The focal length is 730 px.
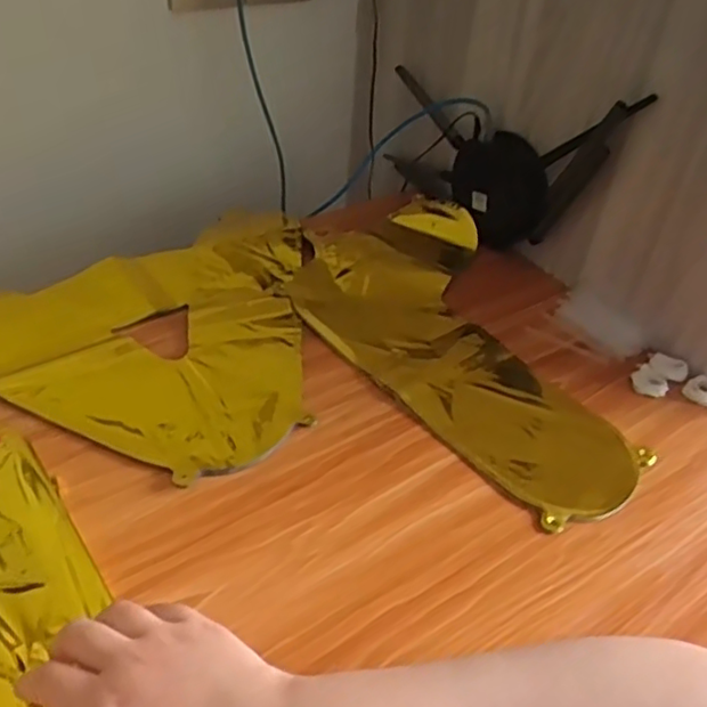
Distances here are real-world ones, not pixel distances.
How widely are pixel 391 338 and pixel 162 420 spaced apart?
219 mm

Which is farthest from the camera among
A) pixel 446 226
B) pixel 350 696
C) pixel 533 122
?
pixel 446 226

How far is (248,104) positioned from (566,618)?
1.925 feet

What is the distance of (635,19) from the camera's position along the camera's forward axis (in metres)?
0.582

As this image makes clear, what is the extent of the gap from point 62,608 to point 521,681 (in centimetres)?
26.8

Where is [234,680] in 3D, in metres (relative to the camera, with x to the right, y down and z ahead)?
(-0.057, 0.157, 0.351)

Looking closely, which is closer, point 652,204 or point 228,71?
point 652,204

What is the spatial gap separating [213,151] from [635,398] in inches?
19.57

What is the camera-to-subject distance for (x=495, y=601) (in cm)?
46.7

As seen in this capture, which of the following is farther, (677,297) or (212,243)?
(212,243)

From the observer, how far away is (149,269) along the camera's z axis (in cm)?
69.7

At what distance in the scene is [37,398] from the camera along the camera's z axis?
1.837 ft

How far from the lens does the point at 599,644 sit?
38.6 cm

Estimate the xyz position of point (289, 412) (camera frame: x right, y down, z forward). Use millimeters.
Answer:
(-51, 46, 572)

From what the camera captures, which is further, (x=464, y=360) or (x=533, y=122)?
(x=533, y=122)

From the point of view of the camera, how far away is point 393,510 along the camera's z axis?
516 millimetres

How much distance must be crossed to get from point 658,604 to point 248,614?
268mm

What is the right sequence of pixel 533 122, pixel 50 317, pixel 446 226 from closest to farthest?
pixel 50 317 → pixel 533 122 → pixel 446 226

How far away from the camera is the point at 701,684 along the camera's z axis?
0.361 meters

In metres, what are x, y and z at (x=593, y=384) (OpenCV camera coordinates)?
(0.206, 0.027, 0.626)

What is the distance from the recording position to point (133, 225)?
82.4cm

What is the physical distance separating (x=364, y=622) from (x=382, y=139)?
2.014 ft

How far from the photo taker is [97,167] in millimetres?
804
